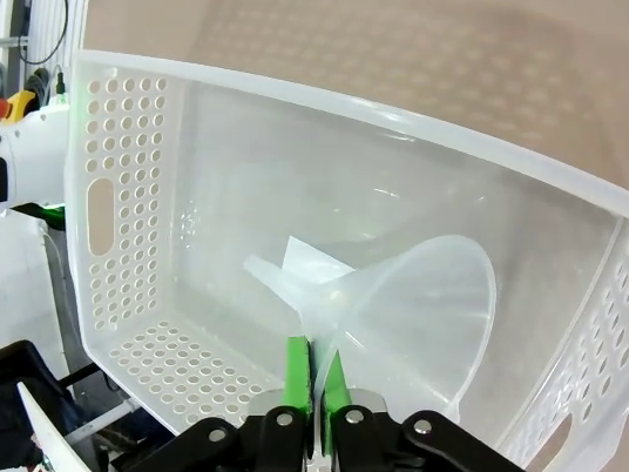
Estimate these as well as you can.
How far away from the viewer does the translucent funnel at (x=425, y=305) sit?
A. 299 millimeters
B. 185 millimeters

B

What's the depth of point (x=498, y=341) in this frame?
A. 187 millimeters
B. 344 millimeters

A

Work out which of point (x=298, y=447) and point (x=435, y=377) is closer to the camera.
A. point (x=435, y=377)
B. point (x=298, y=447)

B

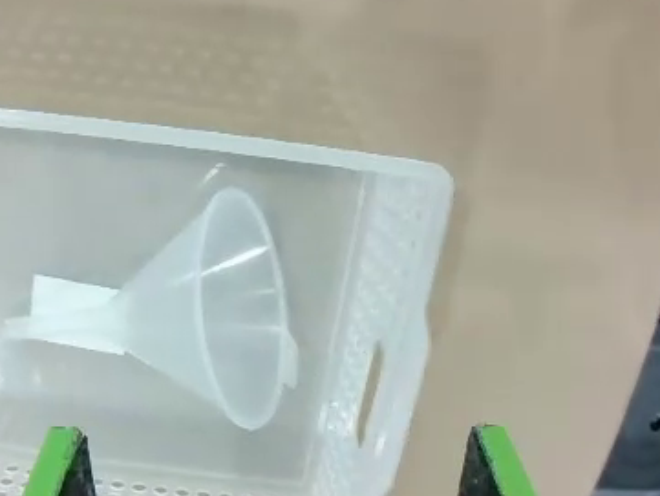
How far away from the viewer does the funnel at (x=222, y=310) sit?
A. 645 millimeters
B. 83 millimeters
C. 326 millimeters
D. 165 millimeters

C

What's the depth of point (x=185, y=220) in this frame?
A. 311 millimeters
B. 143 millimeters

A

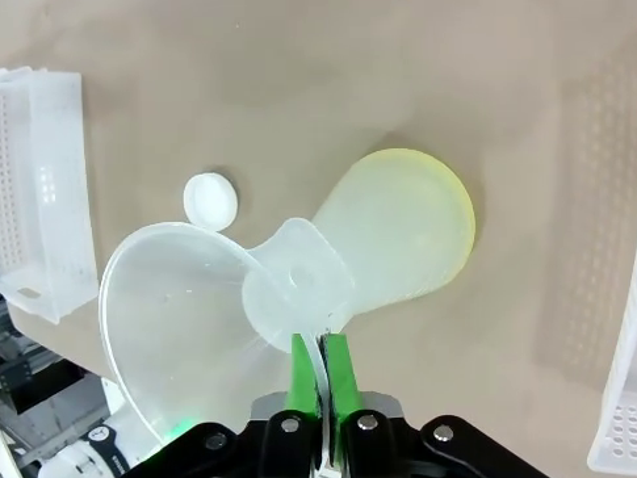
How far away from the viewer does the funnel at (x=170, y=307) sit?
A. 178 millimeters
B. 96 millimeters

A

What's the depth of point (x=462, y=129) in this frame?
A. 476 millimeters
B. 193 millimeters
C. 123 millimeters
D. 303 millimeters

D

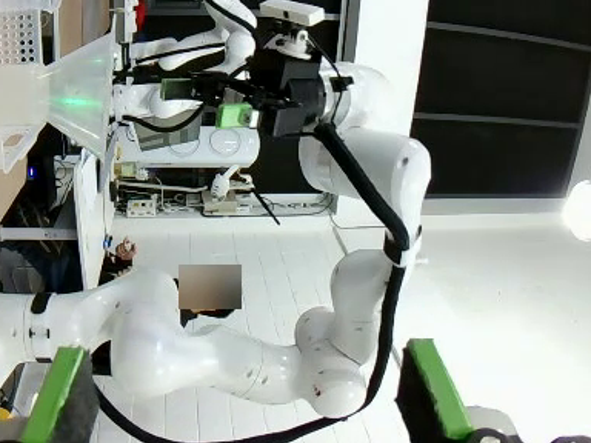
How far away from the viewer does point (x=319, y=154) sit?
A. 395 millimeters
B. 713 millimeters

B

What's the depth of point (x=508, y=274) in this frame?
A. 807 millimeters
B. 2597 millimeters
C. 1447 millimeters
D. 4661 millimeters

D

